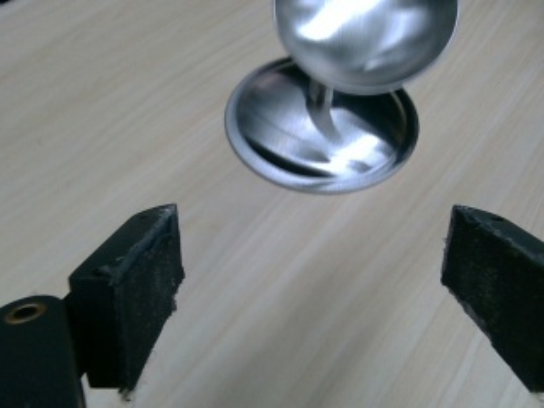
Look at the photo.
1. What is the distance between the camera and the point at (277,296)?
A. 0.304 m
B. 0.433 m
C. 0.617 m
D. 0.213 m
D.
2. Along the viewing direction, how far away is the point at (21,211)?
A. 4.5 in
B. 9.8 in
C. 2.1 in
B.
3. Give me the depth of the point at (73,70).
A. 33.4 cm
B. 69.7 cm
A.
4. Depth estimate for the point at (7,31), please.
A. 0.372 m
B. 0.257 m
A.
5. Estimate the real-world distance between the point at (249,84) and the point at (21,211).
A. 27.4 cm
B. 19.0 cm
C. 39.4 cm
B.
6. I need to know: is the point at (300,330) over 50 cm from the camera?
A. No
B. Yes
A.
